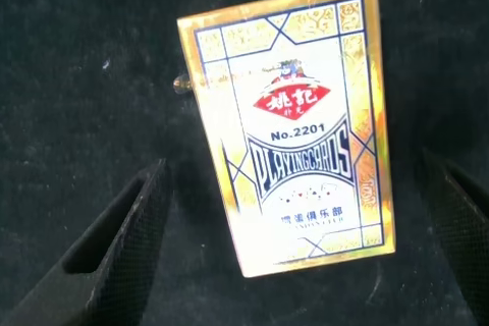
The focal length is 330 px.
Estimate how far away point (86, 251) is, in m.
0.08
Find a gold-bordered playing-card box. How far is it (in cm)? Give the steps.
Position in the image: (293, 132)
Edges: (210, 147), (385, 115)
Span in the image = sqrt((385 - 210)^2 + (147 - 115)^2) = 178 px
Actual span ≈ 6.0 cm
Depth = focal length * actual span / span in the image = 330 * 6.0 / 178 = 11.1 cm
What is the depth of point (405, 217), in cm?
14.4
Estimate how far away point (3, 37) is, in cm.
11.5
